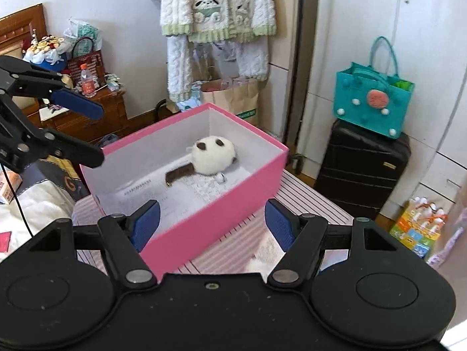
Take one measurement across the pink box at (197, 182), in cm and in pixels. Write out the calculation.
True size ≈ 23.1 cm
Opposite edges: (153, 124), (232, 228)
Apparent size = √((232 − 153)² + (228 − 124)²) = 131 px
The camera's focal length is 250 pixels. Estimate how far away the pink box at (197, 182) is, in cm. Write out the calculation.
Depth = focal length × true size / apparent size = 250 × 23.1 / 131 = 44.1 cm
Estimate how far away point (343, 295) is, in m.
0.045
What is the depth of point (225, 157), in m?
0.464
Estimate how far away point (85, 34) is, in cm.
112.4
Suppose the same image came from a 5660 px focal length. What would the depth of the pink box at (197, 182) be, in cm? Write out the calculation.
Depth = focal length × true size / apparent size = 5660 × 23.1 / 131 = 998.1 cm
